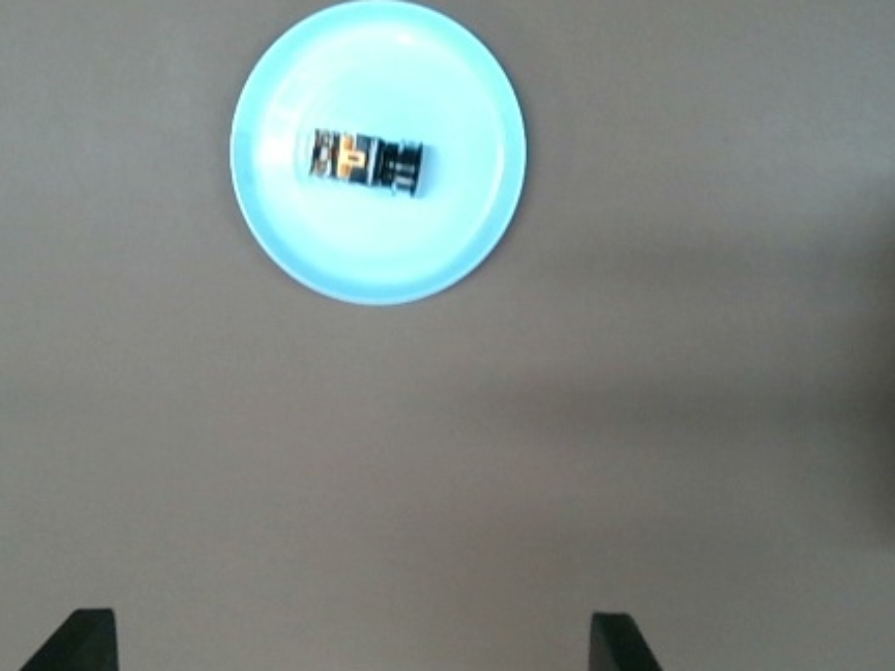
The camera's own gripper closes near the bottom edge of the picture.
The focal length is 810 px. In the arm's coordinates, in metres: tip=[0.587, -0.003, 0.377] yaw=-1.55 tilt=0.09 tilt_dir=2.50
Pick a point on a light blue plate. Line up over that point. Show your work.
Light blue plate: pixel (386, 69)
Where the gripper would land: (421, 353)
Offset right in the image ≈ -0.019 m
Offset up in the image ≈ 0.182 m
Image right, in the arm's axes = (cos(yaw), sin(yaw)) = (cos(-1.55), sin(-1.55)) = (0.021, -1.000)
Image up, in the arm's axes = (-sin(yaw), cos(yaw)) = (1.000, 0.021)
Move = offset right · image right + offset up · image up = -0.019 · (0.021, -1.000) + 0.182 · (1.000, 0.021) = (0.182, 0.023) m
Goal = tip + move = (0.587, -0.003) + (0.182, 0.023) = (0.769, 0.020) m
Length of the move = √(0.182² + 0.023²) = 0.183 m
Lined up to begin with (within 0.02 m)? 0.183 ≥ 0.02, so no
